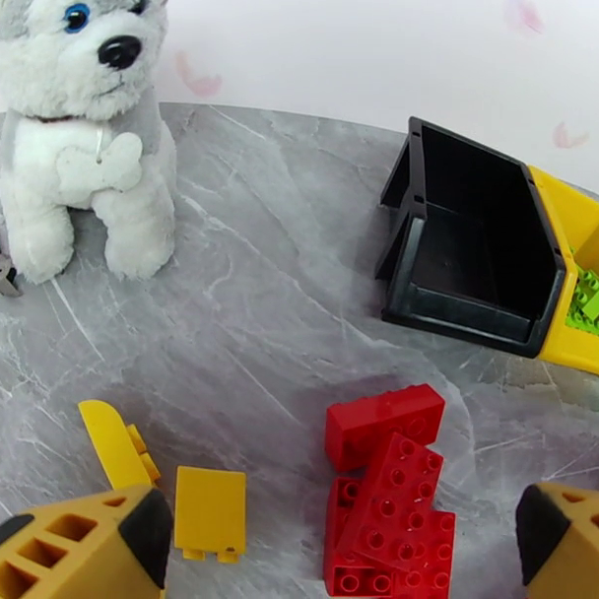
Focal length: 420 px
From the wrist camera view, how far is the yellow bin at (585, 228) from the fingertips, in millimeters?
roughly 400 mm
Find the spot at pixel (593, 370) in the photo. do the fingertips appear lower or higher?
lower
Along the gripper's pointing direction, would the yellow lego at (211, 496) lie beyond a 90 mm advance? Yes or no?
no
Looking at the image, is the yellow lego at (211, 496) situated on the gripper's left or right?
left
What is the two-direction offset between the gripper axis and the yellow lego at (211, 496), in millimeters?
left 61 mm, then down 63 mm
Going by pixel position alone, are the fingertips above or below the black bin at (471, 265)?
below
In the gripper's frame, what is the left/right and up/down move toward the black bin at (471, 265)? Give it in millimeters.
right 108 mm, then down 42 mm
